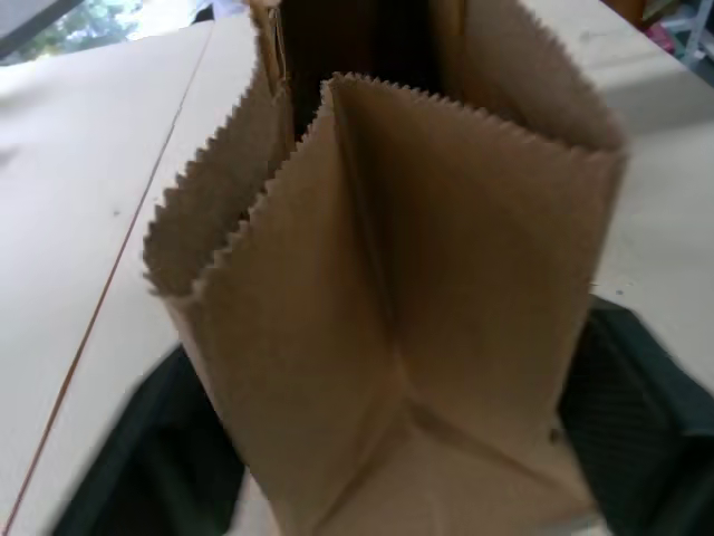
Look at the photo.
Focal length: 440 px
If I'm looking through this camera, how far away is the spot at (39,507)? 17.6 centimetres
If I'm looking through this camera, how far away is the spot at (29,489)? 18.1 centimetres
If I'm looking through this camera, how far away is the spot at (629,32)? 34.6 centimetres
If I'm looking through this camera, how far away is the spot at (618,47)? 33.5 centimetres
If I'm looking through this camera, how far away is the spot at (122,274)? 25.7 centimetres
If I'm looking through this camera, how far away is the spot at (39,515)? 17.4 centimetres
